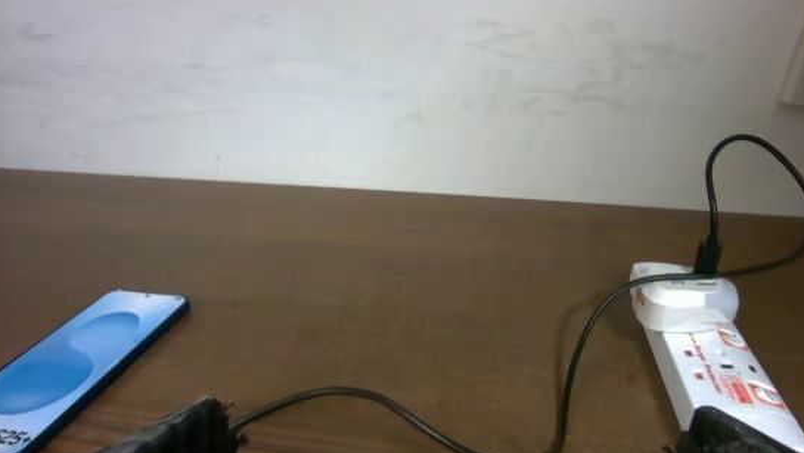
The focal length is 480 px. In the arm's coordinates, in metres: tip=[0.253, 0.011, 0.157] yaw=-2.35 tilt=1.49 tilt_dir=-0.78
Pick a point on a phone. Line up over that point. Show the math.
Phone: pixel (49, 382)
Spot straight below the gripper: below the picture
Error right in the picture: about -0.263 m
Error up in the picture: about 0.160 m
Picture right, in the arm's axes = (cos(yaw), sin(yaw)) = (cos(-2.35), sin(-2.35)) = (-0.703, -0.711)
Picture up, in the arm's axes = (-sin(yaw), cos(yaw)) = (0.711, -0.703)
Move = error right * picture right + error up * picture up = -0.263 * (-0.703, -0.711) + 0.160 * (0.711, -0.703) = (0.299, 0.075) m
New position = tip + move = (0.253, 0.011) + (0.299, 0.075) = (0.552, 0.086) m
Length of the move = sqrt(0.299^2 + 0.075^2) = 0.308 m
Lined up already (within 0.02 m)? 0.308 >= 0.02, so no
